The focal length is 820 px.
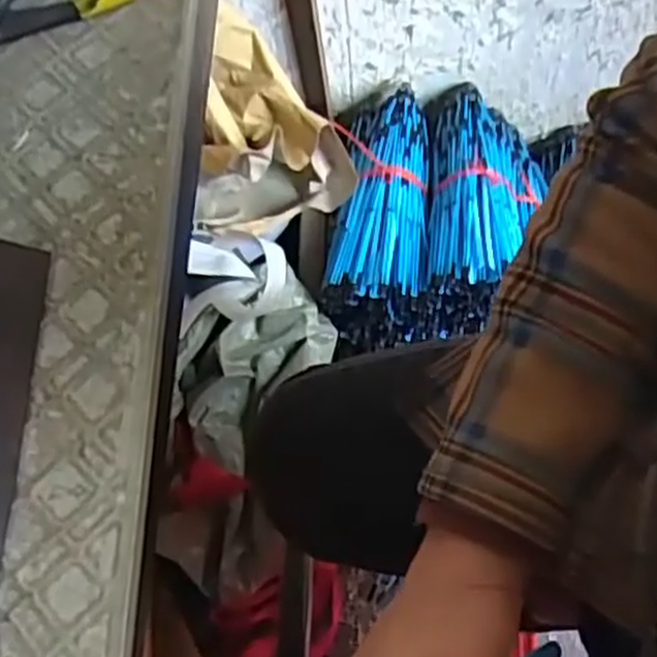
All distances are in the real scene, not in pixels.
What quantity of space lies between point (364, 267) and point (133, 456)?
66.3cm

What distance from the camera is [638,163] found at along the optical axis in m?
0.305

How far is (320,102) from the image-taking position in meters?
1.121

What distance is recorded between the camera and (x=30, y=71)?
14.91 inches

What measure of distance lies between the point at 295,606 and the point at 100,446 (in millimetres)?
739

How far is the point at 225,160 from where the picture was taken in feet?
2.923

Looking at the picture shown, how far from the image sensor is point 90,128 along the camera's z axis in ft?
1.194

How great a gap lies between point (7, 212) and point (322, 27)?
0.728m

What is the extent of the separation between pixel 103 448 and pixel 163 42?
7.41 inches

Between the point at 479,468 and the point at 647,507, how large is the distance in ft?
0.447

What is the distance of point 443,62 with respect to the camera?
3.384ft

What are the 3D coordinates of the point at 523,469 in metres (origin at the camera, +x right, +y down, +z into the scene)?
(0.072, 0.052, 0.297)

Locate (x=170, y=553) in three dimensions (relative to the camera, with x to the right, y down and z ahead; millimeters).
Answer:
(-176, 255, 945)

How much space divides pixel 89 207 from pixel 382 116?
0.759 metres

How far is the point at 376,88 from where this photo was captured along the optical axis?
1.087 m

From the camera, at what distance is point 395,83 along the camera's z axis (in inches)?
42.37

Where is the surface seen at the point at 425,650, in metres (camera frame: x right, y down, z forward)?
(0.032, 0.105, 0.266)

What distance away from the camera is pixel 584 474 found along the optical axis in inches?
12.02
